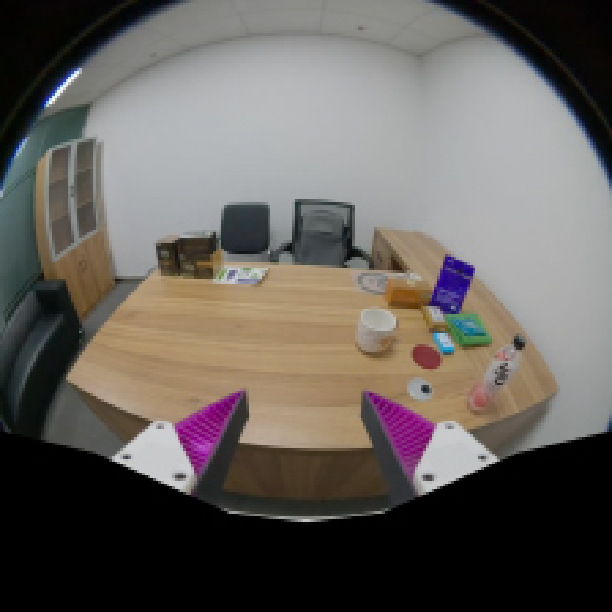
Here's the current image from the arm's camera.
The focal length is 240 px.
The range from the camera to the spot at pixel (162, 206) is 175.0 centimeters.
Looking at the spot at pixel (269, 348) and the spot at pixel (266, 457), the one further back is the spot at pixel (269, 348).
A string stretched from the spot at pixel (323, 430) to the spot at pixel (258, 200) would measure 182.0 centimeters.
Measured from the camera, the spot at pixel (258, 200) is 180.1 centimeters away.
